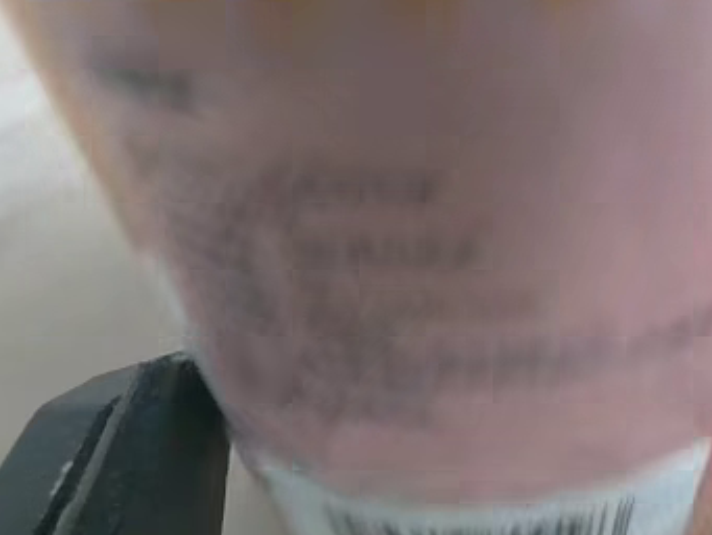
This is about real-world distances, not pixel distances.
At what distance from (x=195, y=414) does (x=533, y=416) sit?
39mm

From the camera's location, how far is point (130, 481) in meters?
0.067

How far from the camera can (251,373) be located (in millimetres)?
63

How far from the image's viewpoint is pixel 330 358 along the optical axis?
0.056 m

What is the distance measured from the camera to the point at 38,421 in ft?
0.238

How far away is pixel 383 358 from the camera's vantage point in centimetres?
5.5

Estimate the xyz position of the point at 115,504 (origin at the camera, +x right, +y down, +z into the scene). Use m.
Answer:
(-0.019, 0.019, 0.065)

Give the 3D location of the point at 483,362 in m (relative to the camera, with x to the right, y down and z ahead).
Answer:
(0.008, 0.006, 0.053)

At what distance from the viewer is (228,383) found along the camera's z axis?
6.8cm

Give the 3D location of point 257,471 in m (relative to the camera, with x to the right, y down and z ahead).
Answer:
(-0.009, 0.019, 0.076)

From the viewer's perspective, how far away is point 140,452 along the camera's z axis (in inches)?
2.76

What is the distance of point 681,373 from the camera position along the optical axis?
0.193ft

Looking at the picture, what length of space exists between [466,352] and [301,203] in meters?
0.014

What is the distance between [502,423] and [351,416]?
11 millimetres

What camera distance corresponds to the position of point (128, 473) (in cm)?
6.8

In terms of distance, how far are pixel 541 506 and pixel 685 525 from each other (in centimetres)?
2.0
